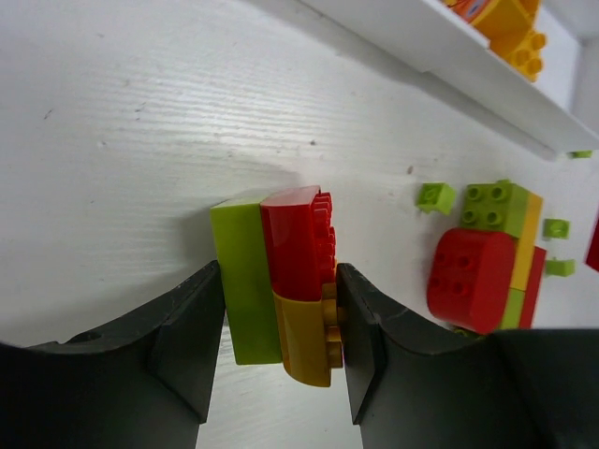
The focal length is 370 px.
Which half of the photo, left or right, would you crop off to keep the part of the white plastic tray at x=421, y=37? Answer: left
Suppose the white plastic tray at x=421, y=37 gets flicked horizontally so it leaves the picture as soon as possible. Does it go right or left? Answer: right
